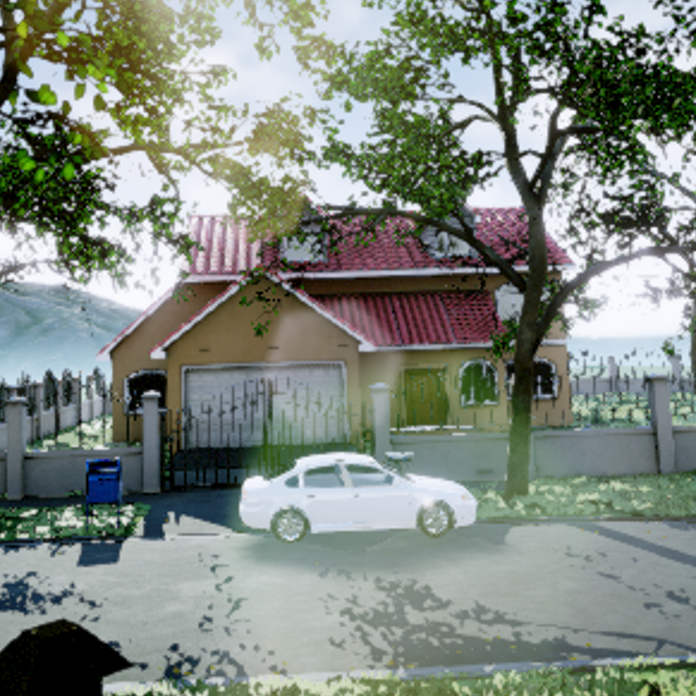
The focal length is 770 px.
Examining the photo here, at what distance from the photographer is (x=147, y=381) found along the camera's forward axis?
29.6 metres

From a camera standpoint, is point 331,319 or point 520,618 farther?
point 331,319

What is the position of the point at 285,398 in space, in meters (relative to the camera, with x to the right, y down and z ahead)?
(-2.03, 1.48, 24.26)

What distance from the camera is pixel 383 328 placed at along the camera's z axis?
94.5 feet

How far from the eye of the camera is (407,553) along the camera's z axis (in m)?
13.8

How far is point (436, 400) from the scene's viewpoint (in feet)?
94.3

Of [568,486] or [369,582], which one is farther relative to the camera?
[568,486]

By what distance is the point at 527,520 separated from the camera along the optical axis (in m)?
16.2

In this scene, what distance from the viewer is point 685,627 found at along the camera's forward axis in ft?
33.5

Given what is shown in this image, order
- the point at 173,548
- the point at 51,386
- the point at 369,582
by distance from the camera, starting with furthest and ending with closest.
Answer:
1. the point at 51,386
2. the point at 173,548
3. the point at 369,582

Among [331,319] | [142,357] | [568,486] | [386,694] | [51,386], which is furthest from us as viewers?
[51,386]

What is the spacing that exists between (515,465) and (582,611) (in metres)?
7.17

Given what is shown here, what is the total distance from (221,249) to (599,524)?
2007cm

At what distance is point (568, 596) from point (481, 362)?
58.2ft

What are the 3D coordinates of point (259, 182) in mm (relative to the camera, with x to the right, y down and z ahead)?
(-2571, -4773, 21364)

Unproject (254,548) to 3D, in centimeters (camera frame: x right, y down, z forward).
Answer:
(-175, 358, 1431)

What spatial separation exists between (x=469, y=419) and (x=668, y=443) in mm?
8736

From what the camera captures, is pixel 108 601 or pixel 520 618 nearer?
pixel 520 618

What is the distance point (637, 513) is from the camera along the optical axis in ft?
55.1

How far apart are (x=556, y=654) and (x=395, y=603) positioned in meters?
2.45

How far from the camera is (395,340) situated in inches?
1114

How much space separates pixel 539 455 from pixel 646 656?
37.5 feet

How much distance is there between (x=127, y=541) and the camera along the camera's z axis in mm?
15108
